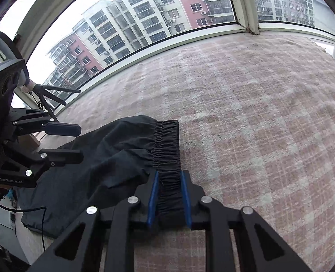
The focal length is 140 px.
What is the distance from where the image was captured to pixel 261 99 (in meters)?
0.146

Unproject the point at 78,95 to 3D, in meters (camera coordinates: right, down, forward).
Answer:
(-0.331, -0.152, 0.424)

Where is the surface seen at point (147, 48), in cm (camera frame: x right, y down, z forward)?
(-6.2, -26.5, 35.4)

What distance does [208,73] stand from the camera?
0.694 ft

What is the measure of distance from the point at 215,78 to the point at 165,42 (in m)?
0.237

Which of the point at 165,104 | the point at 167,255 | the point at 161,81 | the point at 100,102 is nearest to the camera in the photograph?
the point at 167,255

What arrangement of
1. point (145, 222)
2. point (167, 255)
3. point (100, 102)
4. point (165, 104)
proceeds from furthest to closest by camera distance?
1. point (100, 102)
2. point (165, 104)
3. point (167, 255)
4. point (145, 222)

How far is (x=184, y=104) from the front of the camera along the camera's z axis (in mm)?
195

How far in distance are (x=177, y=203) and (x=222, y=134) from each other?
8.9 cm

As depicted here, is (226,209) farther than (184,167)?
No

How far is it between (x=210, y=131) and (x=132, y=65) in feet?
1.075

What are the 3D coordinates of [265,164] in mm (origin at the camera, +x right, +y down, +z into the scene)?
(98, 28, 110)

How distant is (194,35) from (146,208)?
0.399m

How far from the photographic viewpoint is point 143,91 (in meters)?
0.254

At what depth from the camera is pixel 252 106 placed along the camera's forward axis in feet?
0.486

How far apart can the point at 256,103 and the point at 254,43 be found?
7.93 inches

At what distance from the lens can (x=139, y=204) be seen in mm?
74

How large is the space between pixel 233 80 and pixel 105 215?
0.225 meters

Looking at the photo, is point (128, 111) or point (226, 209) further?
point (128, 111)

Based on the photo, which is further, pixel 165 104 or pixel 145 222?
pixel 165 104

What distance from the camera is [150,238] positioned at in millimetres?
115

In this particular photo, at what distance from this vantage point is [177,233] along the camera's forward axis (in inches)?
4.31

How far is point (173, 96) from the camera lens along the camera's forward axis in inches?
8.34
